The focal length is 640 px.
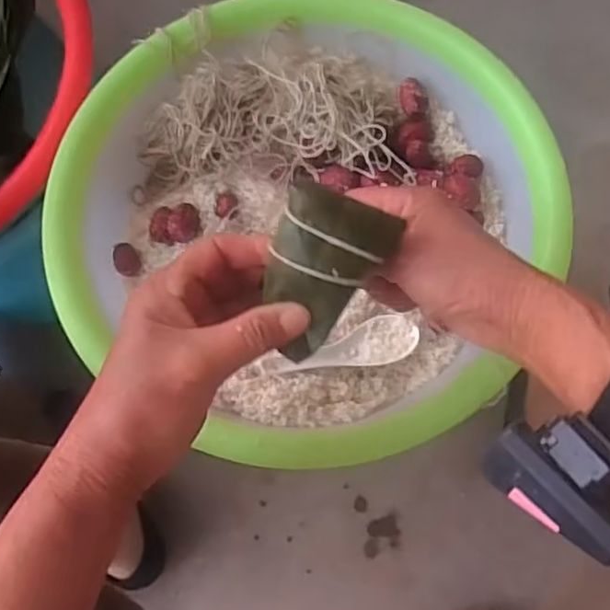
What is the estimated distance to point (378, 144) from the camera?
505mm

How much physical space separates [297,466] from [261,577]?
1.329 feet

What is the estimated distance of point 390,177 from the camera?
0.515 m

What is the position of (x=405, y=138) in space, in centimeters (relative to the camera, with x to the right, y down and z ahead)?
(8.4, -14.0, 53.6)

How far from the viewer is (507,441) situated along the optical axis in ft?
0.981

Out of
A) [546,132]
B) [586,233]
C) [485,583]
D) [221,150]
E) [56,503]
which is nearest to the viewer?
[56,503]

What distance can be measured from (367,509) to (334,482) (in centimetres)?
4.9

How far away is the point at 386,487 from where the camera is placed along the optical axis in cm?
76.1

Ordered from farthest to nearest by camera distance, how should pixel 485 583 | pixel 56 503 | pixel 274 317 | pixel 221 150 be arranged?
pixel 485 583
pixel 221 150
pixel 274 317
pixel 56 503

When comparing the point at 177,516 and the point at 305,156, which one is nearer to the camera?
the point at 305,156

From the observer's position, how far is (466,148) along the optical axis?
1.786 ft

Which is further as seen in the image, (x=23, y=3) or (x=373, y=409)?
(x=23, y=3)

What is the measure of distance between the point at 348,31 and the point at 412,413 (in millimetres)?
324

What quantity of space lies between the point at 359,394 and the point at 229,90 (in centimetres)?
26.1

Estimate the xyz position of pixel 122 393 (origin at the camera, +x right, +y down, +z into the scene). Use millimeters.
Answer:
(-82, 40, 292)

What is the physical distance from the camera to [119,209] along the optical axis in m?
0.524

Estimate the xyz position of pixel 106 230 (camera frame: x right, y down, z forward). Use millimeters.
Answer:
(-157, -59, 511)

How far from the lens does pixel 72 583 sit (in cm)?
28.0

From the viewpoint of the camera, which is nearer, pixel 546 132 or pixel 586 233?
pixel 546 132

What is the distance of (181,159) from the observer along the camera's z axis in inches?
21.03

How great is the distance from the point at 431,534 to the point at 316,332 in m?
0.513

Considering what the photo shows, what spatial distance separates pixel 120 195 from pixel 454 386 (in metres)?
0.307

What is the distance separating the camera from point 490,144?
53.0 cm
